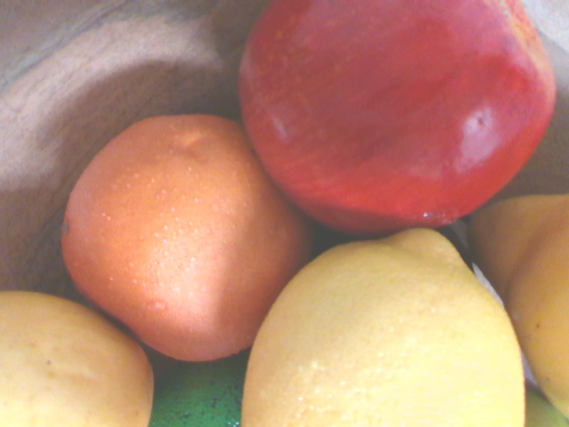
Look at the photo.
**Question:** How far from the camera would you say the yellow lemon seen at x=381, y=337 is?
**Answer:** About 3.9 in.

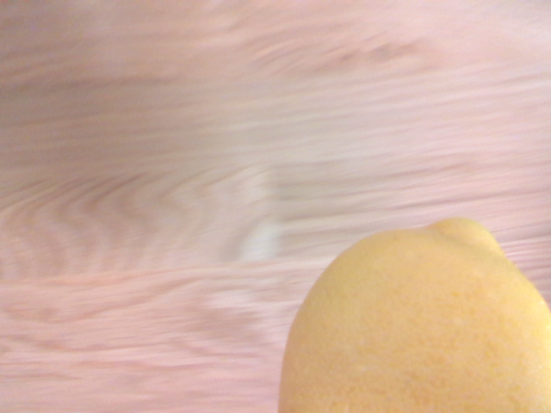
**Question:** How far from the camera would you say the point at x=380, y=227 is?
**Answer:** About 9.9 in.

